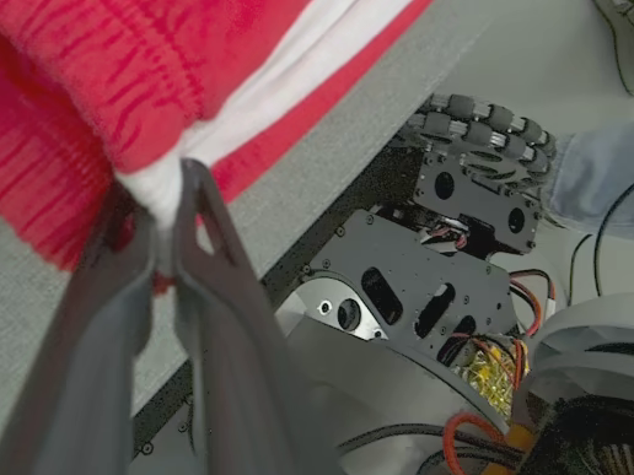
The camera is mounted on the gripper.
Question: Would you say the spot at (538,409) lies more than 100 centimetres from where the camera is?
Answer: no

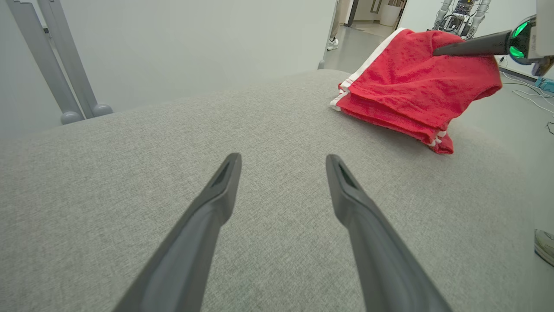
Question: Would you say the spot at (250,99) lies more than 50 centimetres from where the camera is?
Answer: no

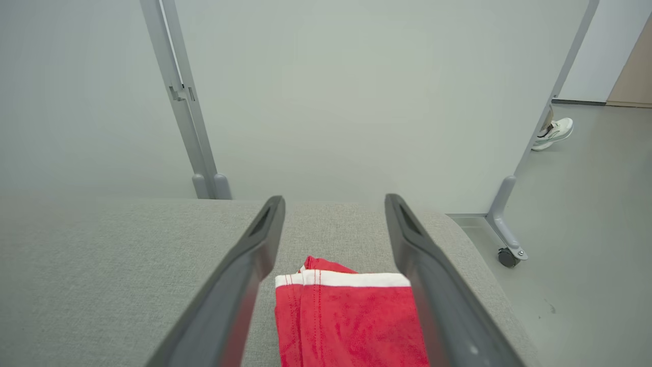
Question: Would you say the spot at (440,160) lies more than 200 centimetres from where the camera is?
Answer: no

